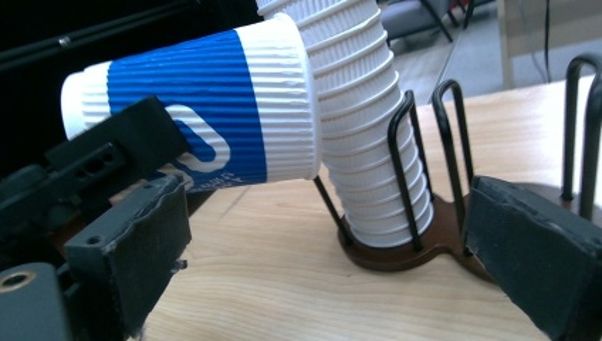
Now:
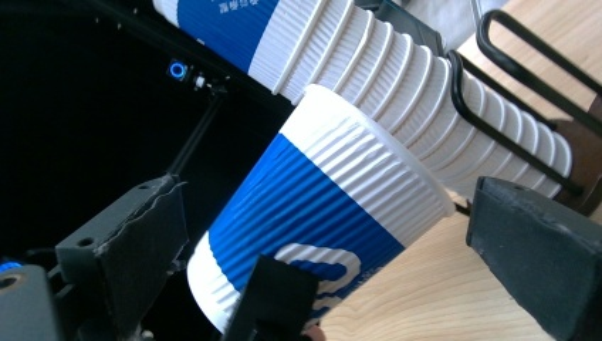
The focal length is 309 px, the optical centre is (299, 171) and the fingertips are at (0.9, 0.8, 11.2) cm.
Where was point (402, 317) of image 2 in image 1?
[232, 281]
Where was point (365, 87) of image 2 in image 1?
[331, 66]
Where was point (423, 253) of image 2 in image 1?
[283, 240]
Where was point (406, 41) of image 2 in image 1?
[388, 56]
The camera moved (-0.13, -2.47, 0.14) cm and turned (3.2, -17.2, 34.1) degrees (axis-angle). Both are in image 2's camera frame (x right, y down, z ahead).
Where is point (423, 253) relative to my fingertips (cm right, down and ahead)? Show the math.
Match in image 1: (283, 240)
Lens distortion: small
Without the rotation = (283, 240) rotated by (-3.2, 17.2, -34.1) degrees = (423, 230)
Disparity in y = 230 - 253 = -23 px
Pixels from centre = 230 - 171 = 59 px
Depth = (focal length × move down - pixels from centre × move ahead) / disparity = (309 × (-2.47) - 59 × 0.14) / (-23) = (-763.23 - 8.26) / (-23) = -771.49 / (-23) = 33.5 cm
Right of the camera ≈ 13.6 cm
Down from the camera ≈ 9.0 cm
From the fingertips = (right, down, depth) - fingertips = (13.6, 9.0, 33.5) - (0.9, 0.8, 11.2) = (12.7, 8.2, 22.3) cm
Between the fingers? no
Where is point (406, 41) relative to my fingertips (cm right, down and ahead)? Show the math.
Match in image 1: (388, 56)
Lens distortion: small
Without the rotation = (388, 56) rotated by (-3.2, 17.2, -34.1) degrees = (405, 4)
Disparity in y = 4 - 41 = -37 px
Pixels from centre = 4 - 171 = -167 px
Depth = (focal length × move down - pixels from centre × move ahead) / disparity = (309 × (-2.47) - (-167) × 0.14) / (-37) = (-763.23 - (-23.38)) / (-37) = -739.85 / (-37) = 20.0 cm
Right of the camera = (x - centre x) × depth / focal length = (406 - 299) × 20.0 / 309 = 6.9 cm
Down from the camera = (y - centre y) × depth / focal length = (41 - 171) × 20.0 / 309 = -8.4 cm
From the fingertips = (right, down, depth) - fingertips = (6.9, -8.4, 20.0) - (0.9, 0.8, 11.2) = (6.0, -9.2, 8.8) cm
Between the fingers? no
